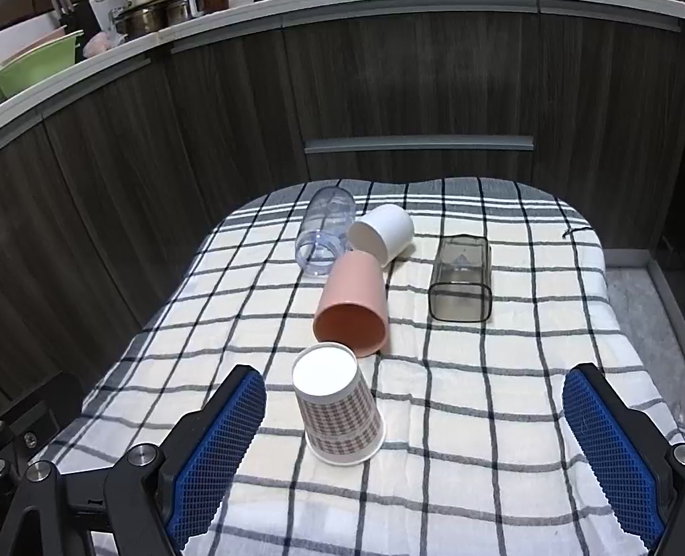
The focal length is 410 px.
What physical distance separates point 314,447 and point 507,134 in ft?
2.834

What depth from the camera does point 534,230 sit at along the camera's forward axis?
534 millimetres

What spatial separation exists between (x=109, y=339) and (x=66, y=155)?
441 millimetres

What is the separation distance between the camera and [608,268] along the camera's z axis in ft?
3.507

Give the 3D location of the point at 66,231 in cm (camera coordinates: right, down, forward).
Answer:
(-61.6, -9.0, 75.7)

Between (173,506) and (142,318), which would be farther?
(142,318)

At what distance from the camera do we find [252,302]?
0.521 m

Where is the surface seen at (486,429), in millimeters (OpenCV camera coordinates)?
(122, 136, 332)

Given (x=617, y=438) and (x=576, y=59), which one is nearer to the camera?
(x=617, y=438)

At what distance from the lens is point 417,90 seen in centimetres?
89.3

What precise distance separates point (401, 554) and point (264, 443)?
0.163 m

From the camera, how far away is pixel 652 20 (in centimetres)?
59.0

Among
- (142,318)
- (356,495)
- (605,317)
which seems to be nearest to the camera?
(356,495)

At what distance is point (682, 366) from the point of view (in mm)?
761

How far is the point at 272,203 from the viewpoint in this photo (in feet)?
2.361

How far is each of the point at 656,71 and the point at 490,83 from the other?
421 mm

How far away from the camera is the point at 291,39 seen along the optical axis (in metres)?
0.871

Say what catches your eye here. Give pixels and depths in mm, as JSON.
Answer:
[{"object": "pink cup", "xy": [352, 303], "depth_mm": 388}]
